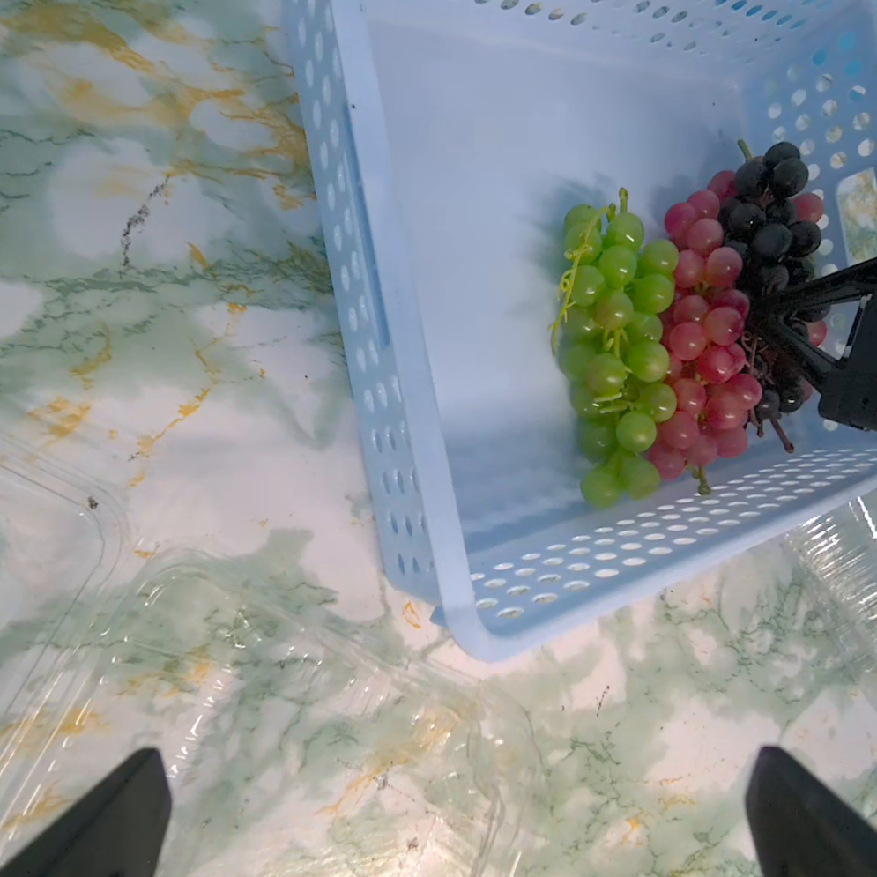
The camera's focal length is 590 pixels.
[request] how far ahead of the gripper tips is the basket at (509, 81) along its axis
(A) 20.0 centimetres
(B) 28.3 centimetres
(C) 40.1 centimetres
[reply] B
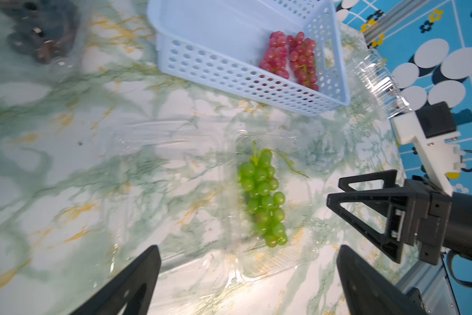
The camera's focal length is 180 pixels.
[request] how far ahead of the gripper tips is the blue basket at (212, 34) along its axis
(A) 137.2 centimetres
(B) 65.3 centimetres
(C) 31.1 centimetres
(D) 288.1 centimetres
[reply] C
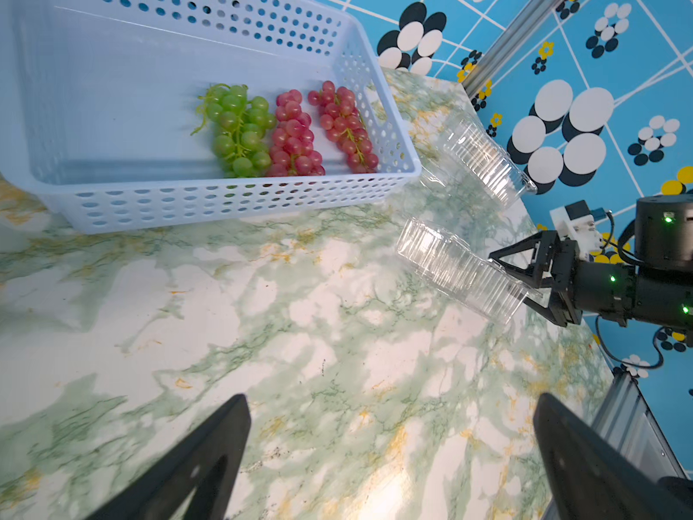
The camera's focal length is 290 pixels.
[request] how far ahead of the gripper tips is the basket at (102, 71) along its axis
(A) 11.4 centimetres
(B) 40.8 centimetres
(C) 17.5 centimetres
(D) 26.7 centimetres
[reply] D
